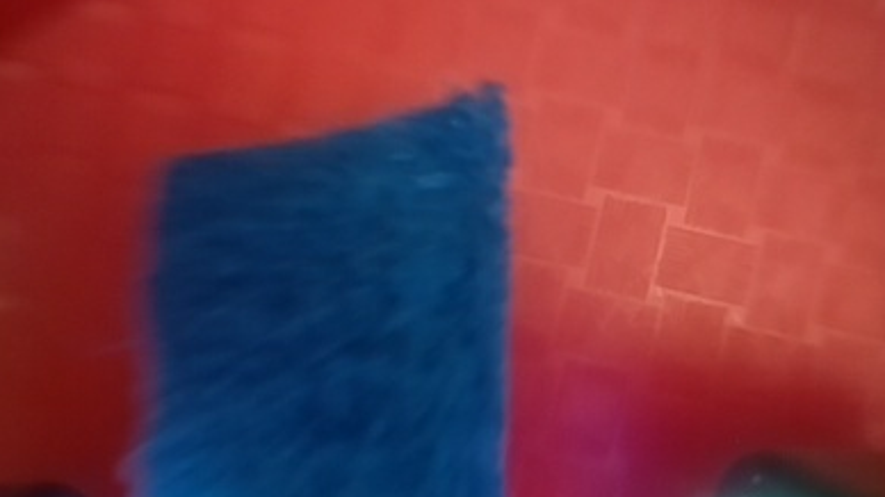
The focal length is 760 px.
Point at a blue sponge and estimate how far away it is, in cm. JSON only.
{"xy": [318, 493], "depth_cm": 9.2}
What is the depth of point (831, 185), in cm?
10.0
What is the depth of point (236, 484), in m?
0.092
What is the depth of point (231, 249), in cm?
9.3
